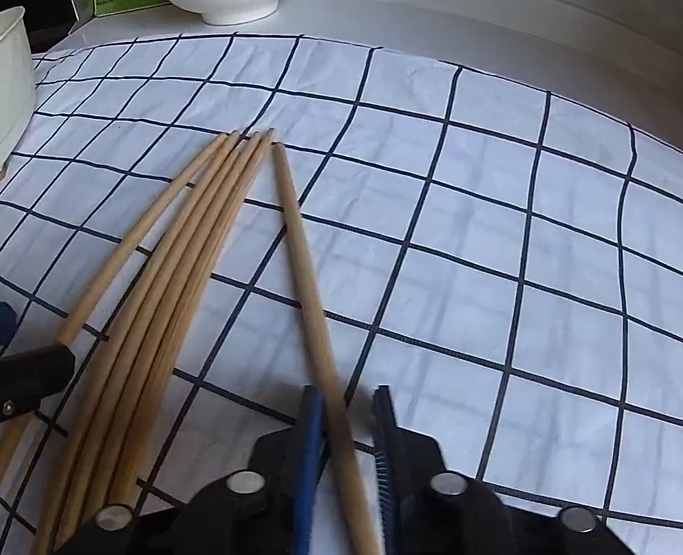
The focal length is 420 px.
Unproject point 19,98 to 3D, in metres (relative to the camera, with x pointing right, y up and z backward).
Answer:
(-0.207, 0.120, -0.197)

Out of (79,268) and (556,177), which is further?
(556,177)

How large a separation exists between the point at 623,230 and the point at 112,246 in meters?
0.229

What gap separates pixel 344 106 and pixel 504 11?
22.1 cm

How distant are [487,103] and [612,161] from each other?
6.7 cm

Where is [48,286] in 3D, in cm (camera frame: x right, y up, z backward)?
(-12.6, -0.2, -15.0)

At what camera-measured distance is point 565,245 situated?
0.162 m

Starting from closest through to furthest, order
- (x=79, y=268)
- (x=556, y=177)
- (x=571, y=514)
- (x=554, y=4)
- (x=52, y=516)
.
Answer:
(x=571, y=514) < (x=52, y=516) < (x=79, y=268) < (x=556, y=177) < (x=554, y=4)

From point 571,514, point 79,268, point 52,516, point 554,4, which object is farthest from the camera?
point 554,4

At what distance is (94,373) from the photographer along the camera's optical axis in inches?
4.95

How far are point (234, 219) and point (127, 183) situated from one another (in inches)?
2.61

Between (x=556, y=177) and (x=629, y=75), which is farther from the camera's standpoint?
(x=629, y=75)

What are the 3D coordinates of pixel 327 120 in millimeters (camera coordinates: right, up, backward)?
(-7, 80, -204)

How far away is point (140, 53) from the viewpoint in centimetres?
24.7

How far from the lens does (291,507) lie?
71 mm

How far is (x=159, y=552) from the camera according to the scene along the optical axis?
0.060m

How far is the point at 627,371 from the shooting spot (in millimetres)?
128

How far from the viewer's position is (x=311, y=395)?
0.112m

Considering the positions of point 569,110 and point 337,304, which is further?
point 569,110

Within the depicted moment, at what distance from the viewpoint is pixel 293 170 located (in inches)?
7.29

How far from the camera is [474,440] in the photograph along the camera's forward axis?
11.9 cm

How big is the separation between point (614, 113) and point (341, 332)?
25.4 cm

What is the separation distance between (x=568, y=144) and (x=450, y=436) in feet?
0.479
